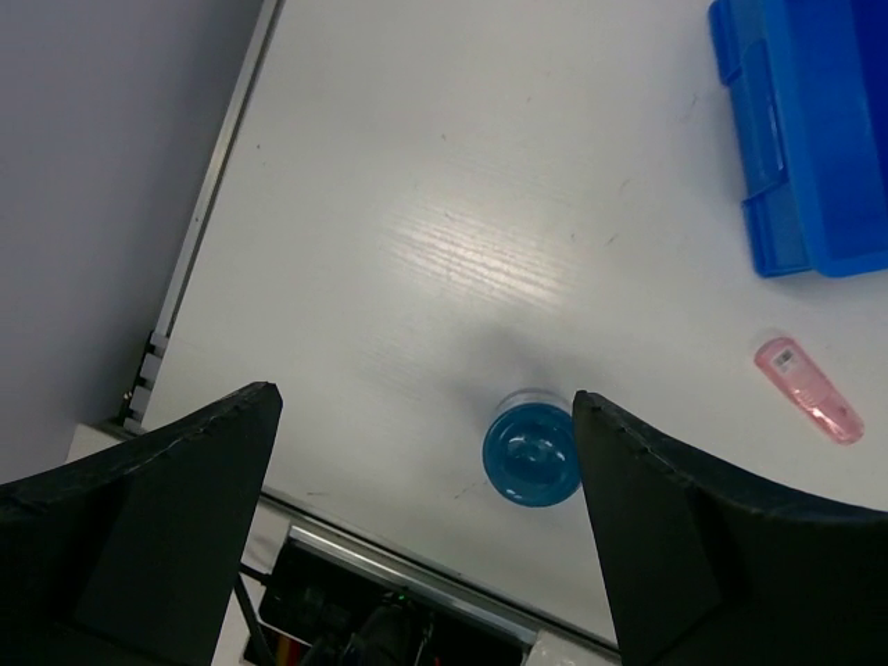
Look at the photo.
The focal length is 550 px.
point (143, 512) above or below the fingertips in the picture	Below
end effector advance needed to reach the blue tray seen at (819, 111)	26.2 centimeters
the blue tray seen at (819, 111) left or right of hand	Right
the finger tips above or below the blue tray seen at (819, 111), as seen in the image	Below
